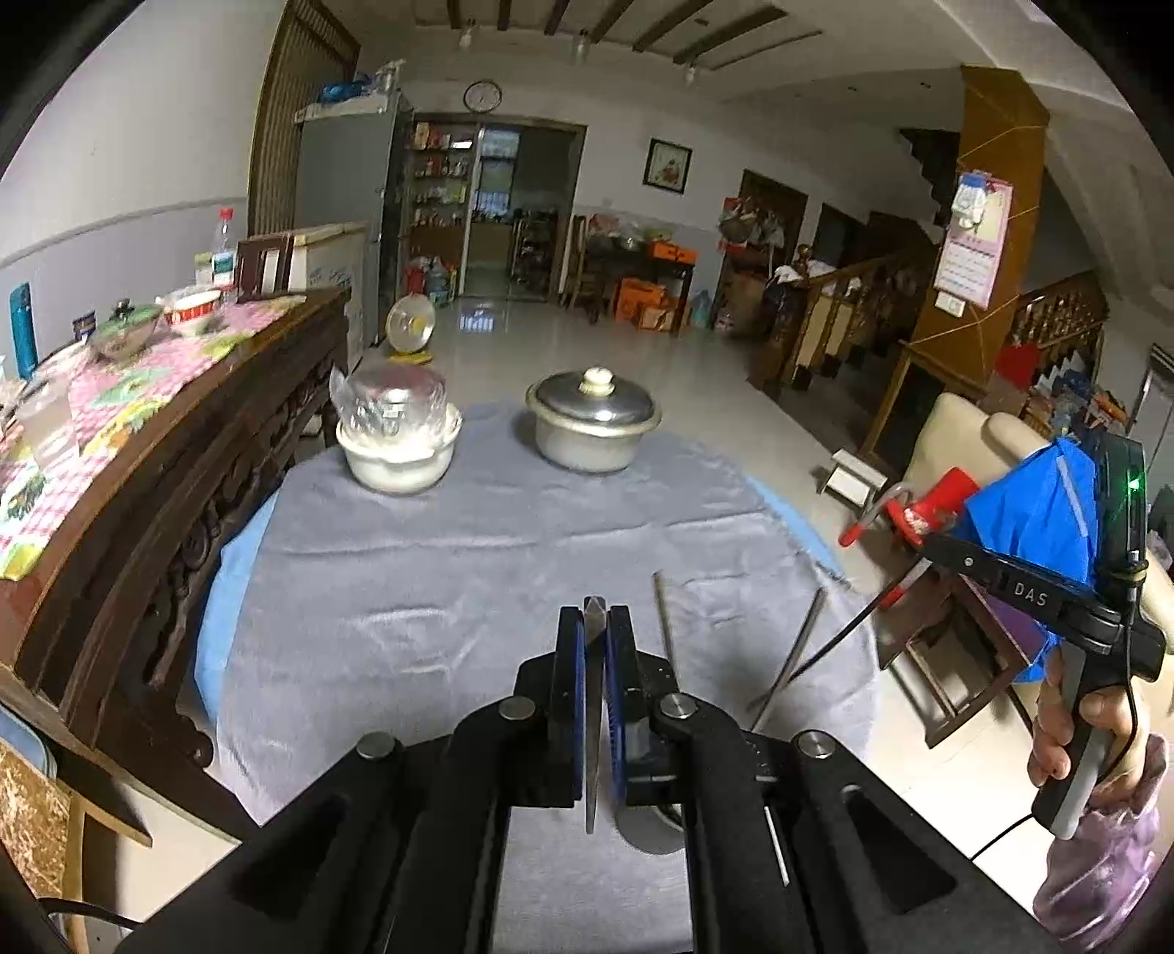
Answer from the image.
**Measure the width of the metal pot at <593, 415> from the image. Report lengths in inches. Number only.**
7.8

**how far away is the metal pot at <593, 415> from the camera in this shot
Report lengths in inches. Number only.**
25.8

